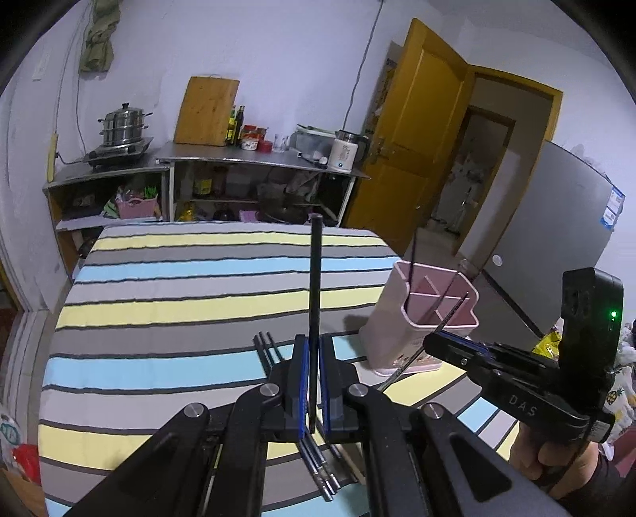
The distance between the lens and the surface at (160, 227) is 18.8 in.
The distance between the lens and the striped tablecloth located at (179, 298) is 13.5 in.
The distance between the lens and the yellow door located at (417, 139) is 56.0 in.
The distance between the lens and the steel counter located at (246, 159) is 41.5 in.
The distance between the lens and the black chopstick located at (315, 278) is 3.9 in.
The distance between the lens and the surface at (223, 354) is 11.6 in.
